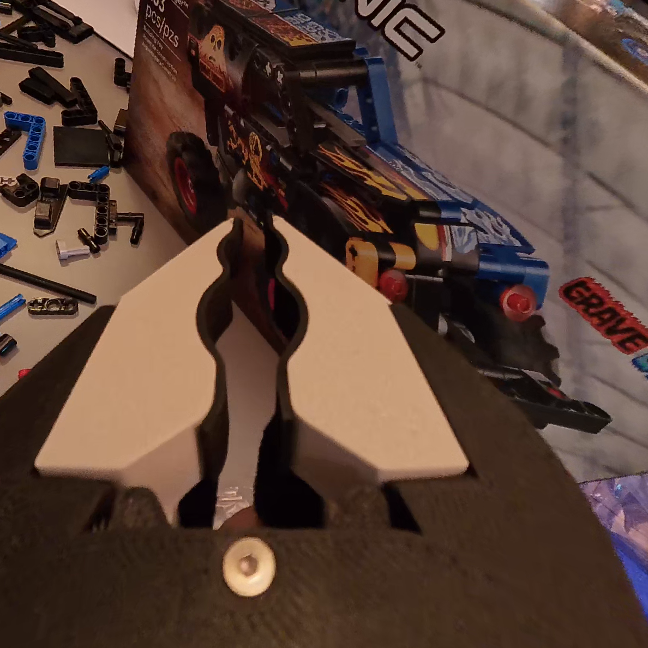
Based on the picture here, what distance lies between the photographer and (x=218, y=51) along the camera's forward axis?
0.528 feet

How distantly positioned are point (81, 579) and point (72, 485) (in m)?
0.015

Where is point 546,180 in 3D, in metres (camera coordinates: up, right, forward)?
(0.039, 0.056, 0.121)

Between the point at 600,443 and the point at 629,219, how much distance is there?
0.073 metres

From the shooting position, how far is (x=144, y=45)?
0.186 meters

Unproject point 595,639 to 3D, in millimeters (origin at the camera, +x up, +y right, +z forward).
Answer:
(-33, 28, 58)

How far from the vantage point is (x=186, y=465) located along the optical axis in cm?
7.1

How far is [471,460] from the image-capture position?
7.3 centimetres

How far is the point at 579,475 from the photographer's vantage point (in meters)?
0.169

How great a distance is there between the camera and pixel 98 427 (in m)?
0.067

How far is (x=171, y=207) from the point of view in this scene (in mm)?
242

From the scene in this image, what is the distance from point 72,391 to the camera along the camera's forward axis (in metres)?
0.071

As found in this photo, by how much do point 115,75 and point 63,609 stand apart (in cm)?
33.7

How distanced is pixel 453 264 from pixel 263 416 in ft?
0.421

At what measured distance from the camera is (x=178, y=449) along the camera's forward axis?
0.222 ft

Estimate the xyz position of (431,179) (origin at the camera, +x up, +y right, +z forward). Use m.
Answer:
(0.047, 0.032, 0.139)
